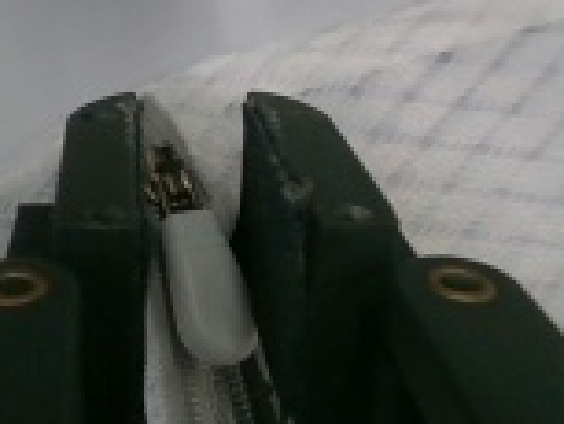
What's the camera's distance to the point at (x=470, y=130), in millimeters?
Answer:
120 mm
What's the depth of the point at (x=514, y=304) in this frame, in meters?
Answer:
0.067 m
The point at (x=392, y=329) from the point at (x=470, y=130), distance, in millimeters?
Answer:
58 mm
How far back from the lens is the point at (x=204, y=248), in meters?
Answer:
0.089 m
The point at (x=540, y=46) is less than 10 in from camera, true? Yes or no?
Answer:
Yes
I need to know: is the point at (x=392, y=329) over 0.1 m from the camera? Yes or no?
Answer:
No
